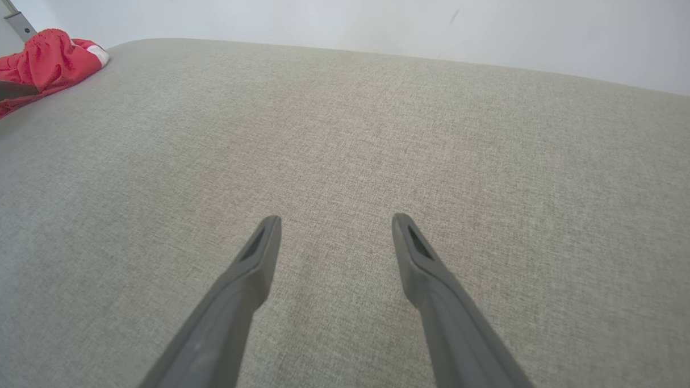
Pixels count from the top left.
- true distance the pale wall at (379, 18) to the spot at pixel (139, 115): 37.4 centimetres
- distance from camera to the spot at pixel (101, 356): 12.9 centimetres
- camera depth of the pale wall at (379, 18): 45.3 centimetres
